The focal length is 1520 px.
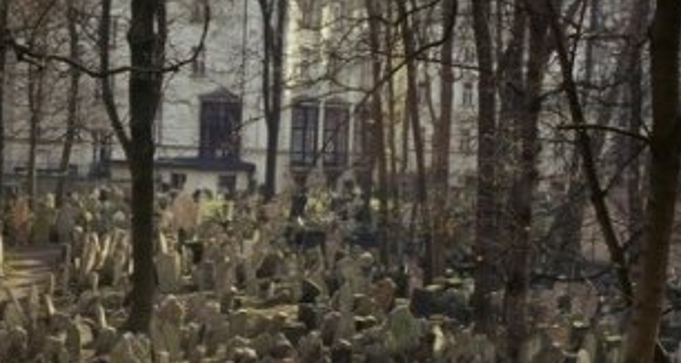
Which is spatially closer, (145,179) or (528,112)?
(528,112)

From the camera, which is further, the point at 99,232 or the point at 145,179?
the point at 99,232

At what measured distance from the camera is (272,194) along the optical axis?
1278 inches

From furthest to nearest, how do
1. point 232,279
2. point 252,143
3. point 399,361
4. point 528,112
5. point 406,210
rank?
point 252,143, point 406,210, point 232,279, point 399,361, point 528,112

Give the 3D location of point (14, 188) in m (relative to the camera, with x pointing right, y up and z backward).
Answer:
(-6.52, -0.12, -30.06)

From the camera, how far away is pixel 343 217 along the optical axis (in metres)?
29.7

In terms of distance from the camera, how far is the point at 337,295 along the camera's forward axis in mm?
16355

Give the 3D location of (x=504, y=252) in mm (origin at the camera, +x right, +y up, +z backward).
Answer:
(1185, -525, -11323)

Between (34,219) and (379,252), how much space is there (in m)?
5.26

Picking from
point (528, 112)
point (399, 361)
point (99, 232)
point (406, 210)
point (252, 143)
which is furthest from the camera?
point (252, 143)

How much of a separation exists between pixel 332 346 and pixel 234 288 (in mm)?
4291

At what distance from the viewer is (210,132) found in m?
48.6

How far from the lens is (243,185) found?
46.8 meters

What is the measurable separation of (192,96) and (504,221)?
38775 mm

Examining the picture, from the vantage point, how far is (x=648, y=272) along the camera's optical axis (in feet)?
16.4

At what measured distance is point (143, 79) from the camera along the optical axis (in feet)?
44.2

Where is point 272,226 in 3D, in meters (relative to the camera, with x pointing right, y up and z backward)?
(-1.11, -0.73, -24.97)

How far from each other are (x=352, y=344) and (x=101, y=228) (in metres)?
9.88

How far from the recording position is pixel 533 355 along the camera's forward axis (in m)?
12.8

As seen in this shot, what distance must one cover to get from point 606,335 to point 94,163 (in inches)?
1208

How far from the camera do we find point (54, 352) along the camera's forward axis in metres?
11.9

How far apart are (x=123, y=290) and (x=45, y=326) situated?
4099 mm

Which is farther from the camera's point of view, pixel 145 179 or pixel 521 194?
pixel 145 179
